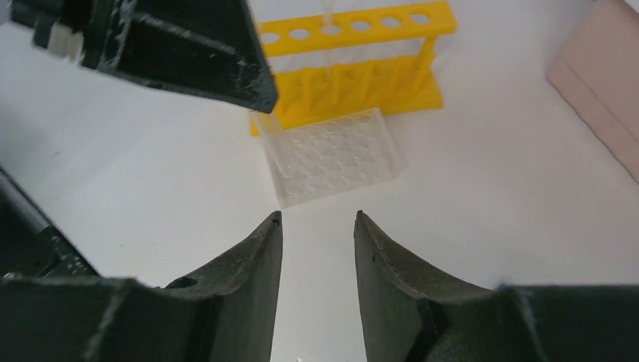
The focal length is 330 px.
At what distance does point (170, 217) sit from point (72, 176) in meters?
0.128

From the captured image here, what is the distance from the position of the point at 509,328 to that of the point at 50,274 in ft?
1.355

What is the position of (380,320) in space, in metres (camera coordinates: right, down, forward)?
(0.015, 0.036, 0.083)

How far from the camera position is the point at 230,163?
370 millimetres

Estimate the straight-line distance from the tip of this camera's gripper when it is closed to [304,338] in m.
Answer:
0.200

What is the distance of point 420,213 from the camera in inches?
13.74

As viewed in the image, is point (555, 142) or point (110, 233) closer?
point (110, 233)

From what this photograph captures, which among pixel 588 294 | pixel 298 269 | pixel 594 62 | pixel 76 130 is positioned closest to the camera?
pixel 588 294

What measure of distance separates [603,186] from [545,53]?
0.640 ft

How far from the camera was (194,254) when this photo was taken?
1.084 feet

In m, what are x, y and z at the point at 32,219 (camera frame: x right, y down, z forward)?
(-0.306, 0.040, 0.340)

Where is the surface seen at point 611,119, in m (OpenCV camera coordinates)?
(0.322, -0.068, 0.358)

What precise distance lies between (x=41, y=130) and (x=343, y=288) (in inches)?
15.71

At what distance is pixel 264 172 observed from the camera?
1.200 feet

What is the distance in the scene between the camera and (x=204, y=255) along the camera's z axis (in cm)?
33.0

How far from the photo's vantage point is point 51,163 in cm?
36.8

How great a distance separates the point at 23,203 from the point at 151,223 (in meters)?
0.144

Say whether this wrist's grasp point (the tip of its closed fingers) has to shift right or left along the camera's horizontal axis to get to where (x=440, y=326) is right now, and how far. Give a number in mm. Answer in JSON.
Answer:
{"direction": "right", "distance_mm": 20}

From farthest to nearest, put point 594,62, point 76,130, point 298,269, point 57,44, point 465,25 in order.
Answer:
point 465,25 > point 76,130 > point 594,62 > point 298,269 > point 57,44

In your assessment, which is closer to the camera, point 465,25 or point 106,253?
point 106,253

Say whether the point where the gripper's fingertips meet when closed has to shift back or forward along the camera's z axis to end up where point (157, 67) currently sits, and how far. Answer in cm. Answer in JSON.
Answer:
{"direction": "back", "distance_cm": 2.2}

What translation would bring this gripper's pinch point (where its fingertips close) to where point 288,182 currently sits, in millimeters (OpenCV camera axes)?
(-35, -15, 210)

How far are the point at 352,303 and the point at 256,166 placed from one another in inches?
7.04

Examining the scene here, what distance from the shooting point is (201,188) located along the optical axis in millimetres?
358

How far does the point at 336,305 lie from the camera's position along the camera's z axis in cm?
31.3

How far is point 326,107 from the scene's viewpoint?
385 mm

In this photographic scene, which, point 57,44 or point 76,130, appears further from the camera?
point 76,130
